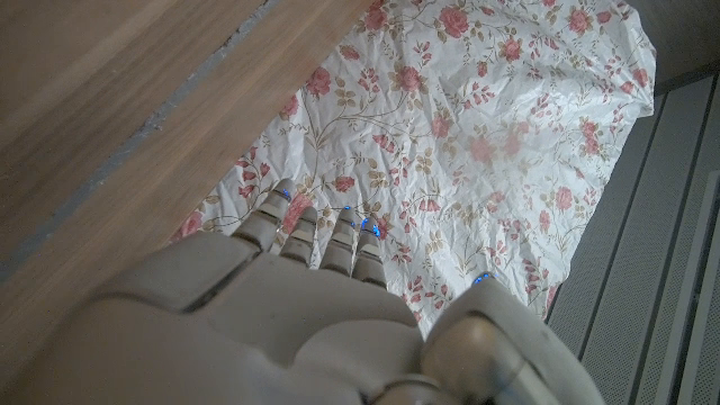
I want the one farther from the camera, the surface at (593,73) or the surface at (645,261). Reply in plain English. Answer: Of the surface at (593,73) and the surface at (645,261), the one farther from the camera is the surface at (645,261).
Please tell me the depth of the surface at (143,92) as seen from the camera. I need it in cm. Reply in plain English. Answer: The distance between the camera and the surface at (143,92) comes out to 19.7 cm.
the depth at the surface at (393,267), in cm? Reply in plain English. Answer: Along the camera's viewing axis, the surface at (393,267) is 57.0 cm out.
How far back from the lens is the surface at (655,345), in cm? Reply in plain English. Answer: The distance from the camera to the surface at (655,345) is 117.2 cm.
Which is closer to where the photo was taken from, the surface at (174,141) or the surface at (304,93)? Reply in plain English. Answer: In this photo, of the surface at (174,141) and the surface at (304,93), the one closer to the camera is the surface at (174,141).
